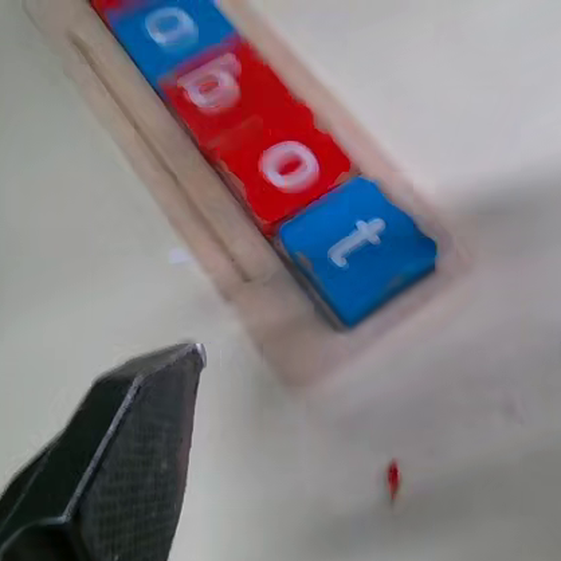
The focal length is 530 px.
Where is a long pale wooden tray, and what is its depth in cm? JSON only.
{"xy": [297, 341], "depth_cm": 15.0}
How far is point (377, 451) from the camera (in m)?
0.14
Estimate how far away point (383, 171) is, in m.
0.17
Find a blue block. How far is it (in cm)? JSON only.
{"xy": [356, 247], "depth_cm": 14.4}
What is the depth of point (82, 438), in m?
0.06
